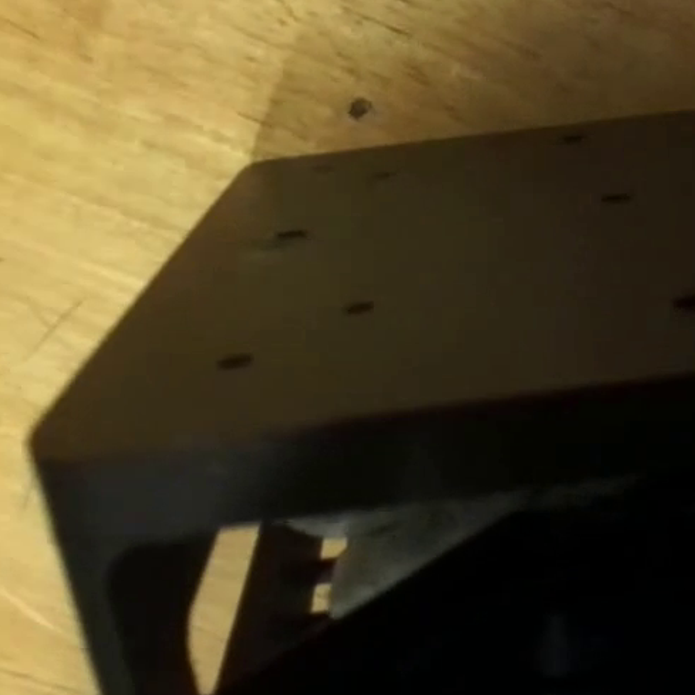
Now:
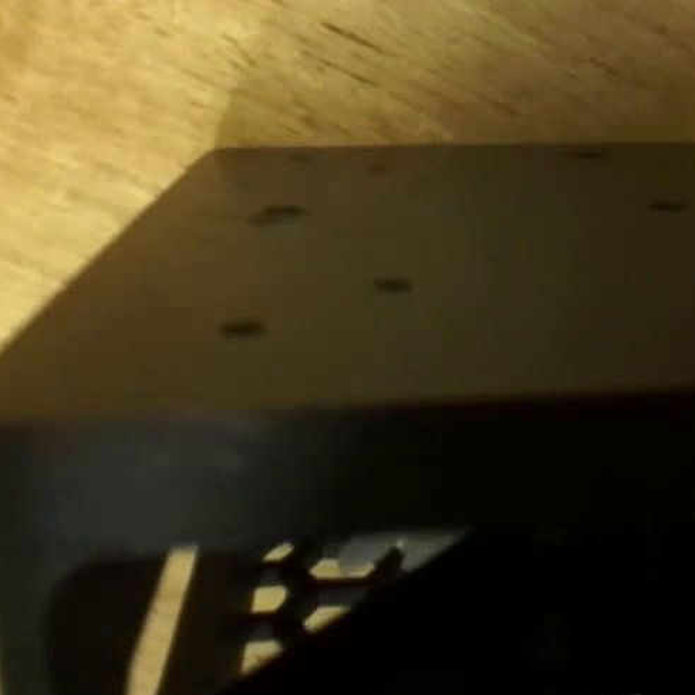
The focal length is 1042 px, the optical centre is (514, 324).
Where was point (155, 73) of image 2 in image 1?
[213, 32]
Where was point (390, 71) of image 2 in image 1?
[422, 22]
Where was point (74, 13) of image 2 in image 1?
out of view
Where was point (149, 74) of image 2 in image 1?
[208, 33]
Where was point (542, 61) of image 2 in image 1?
[560, 7]
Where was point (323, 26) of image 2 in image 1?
out of view
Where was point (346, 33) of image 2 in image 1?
out of view
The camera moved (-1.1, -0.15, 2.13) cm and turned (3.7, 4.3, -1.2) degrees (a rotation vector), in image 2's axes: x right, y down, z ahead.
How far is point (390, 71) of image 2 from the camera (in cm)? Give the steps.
In image 1: (422, 22)
Lens distortion: small
Corrected for the turn = (422, 22) rotated by (-3.7, -4.3, 1.2) degrees = (350, 89)
Disparity in x = 350 - 390 = -40 px
Pixels from centre = 350 - 514 = -164 px
Depth = (focal length · move right - pixels from centre · move ahead) / disparity = (1042 · (-1.1) - (-164) · 2.13) / (-40) = (-1146.2 - (-349.32)) / (-40) = -796.88 / (-40) = 19.9 cm
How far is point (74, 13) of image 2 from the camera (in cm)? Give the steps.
In image 1: out of view, so can't triangulate
Depth by eye ≈ 18.3 cm
